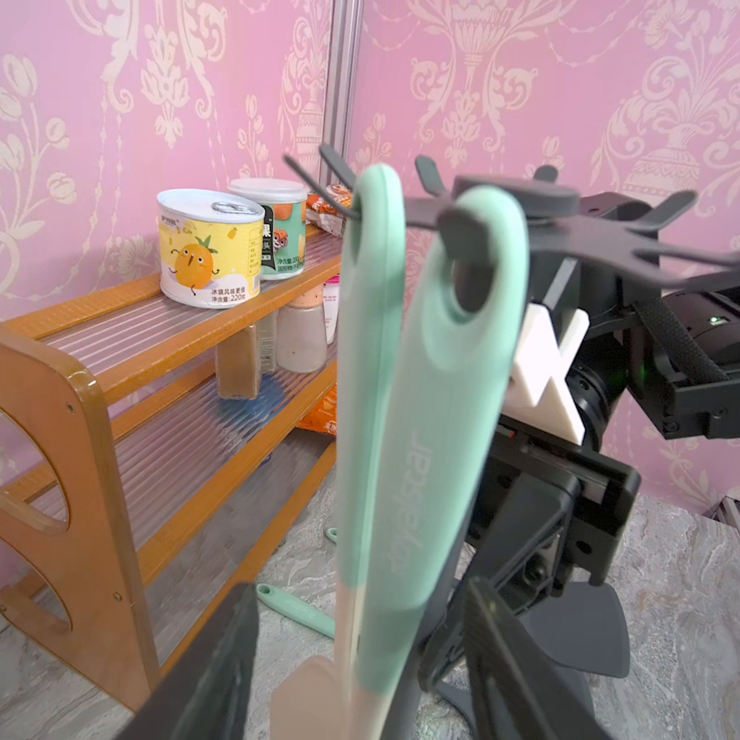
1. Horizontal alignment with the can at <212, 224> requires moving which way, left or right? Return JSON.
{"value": "left"}
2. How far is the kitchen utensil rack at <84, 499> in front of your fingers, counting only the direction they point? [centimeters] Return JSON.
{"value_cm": 10.6}
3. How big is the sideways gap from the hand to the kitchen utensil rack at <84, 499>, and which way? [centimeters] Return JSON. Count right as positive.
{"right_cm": -14.9}
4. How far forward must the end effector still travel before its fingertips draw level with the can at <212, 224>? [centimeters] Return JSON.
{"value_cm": 22.4}
